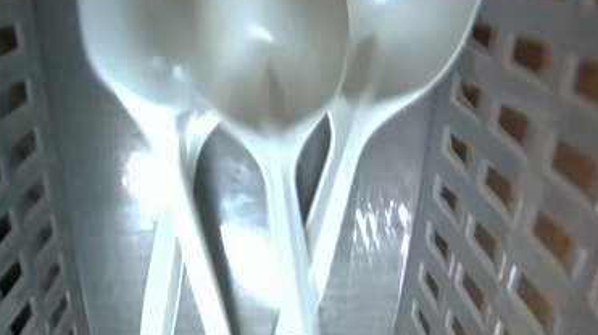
<question>Camera distance of the spoons seen at <250, 15>?</question>
<answer>Roughly 10.2 cm</answer>
<question>Find the depth of point <340, 129>.</question>
<answer>Roughly 13.7 cm</answer>
<question>depth of point <448, 332></question>
<answer>Roughly 13.8 cm</answer>
<question>Tell me how far into the scene point <115, 310> sits, measured from the camera.</question>
<answer>Roughly 16.3 cm</answer>
<question>Point <92, 71> is how far from the camera?</question>
<answer>Roughly 13.3 cm</answer>
